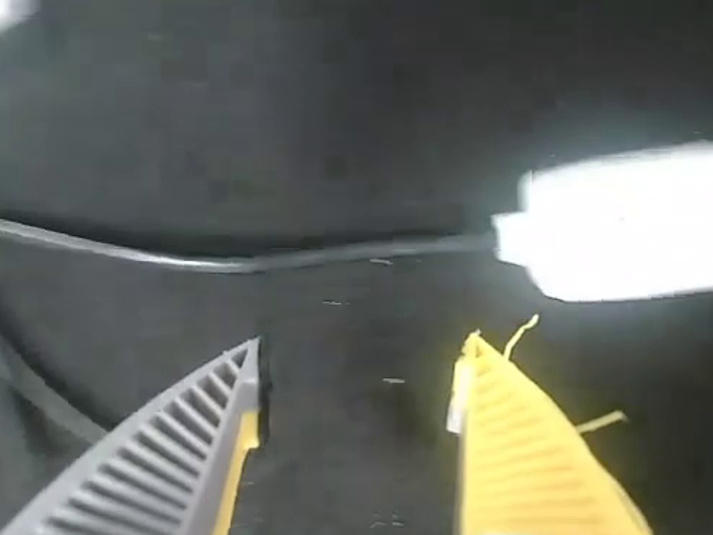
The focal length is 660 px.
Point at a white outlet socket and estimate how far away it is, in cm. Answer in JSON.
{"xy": [636, 222], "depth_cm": 15.3}
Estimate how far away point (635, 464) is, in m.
0.195
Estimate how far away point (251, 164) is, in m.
0.167
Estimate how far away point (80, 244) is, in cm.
17.4
